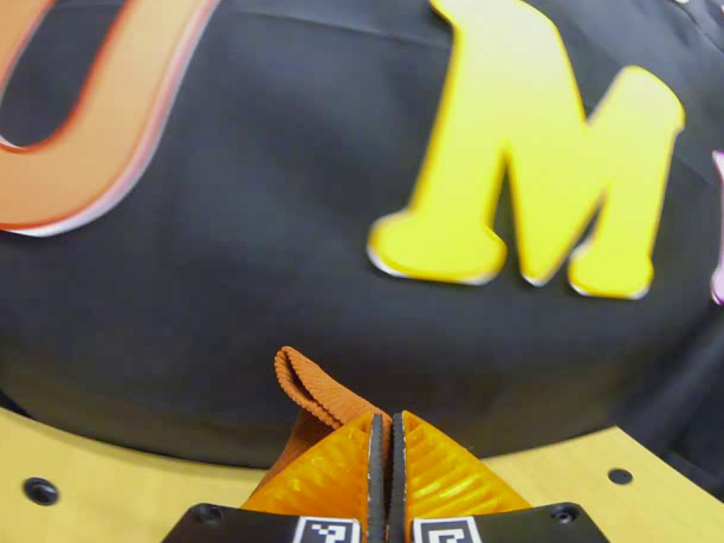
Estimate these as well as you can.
distance from camera to the spot at pixel (x=82, y=226)?
0.264 m
distance from camera to the spot at pixel (x=510, y=406)?
0.437 m
distance from camera to the spot at pixel (x=91, y=293)?
0.283 m
distance from camera to the spot at pixel (x=503, y=17)?
0.270 m
distance from camera to the spot at pixel (x=178, y=346)?
0.319 m
distance from camera to the spot at pixel (x=564, y=435)?
0.554 m
Find out if the spot at pixel (x=170, y=303) is farther than 0.7 m from the camera
Write 1 for yes and 0 for no.
0
Distance of the spot at pixel (x=91, y=293) relative to the spot at pixel (x=564, y=435)?
0.739 m
